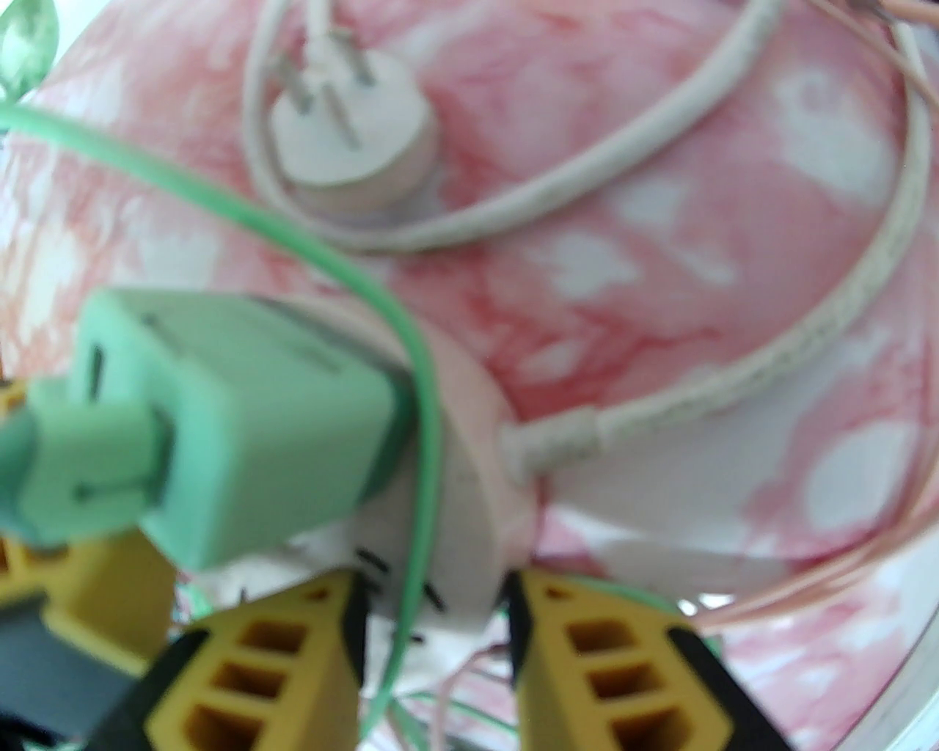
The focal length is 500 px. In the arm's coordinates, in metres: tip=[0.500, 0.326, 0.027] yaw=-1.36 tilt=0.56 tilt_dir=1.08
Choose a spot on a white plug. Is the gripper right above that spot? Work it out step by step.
White plug: at (353, 123)
Spot straight below the gripper: (450, 599)
Offset right in the picture ≈ -0.021 m
Offset up in the picture ≈ 0.096 m
Picture right, in the arm's axes = (cos(yaw), sin(yaw)) = (cos(-1.36), sin(-1.36)) = (0.209, -0.978)
Picture up, in the arm's axes = (-sin(yaw), cos(yaw)) = (0.978, 0.209)
Move = offset right × picture right + offset up × picture up = -0.021 × (0.209, -0.978) + 0.096 × (0.978, 0.209) = (0.089, 0.041) m
Goal = tip + move = (0.500, 0.326) + (0.089, 0.041) = (0.589, 0.367) m
Length of the move = √(0.089² + 0.041²) = 0.098 m
Lined up (within 0.02 m)? 0.098 ≥ 0.02, so no
